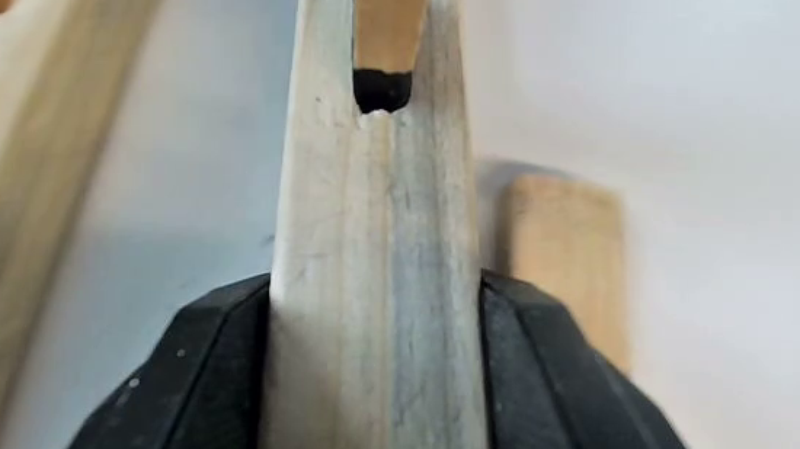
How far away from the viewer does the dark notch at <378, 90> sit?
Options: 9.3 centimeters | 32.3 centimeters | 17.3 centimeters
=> 9.3 centimeters
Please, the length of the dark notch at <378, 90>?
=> 1.2 centimeters.
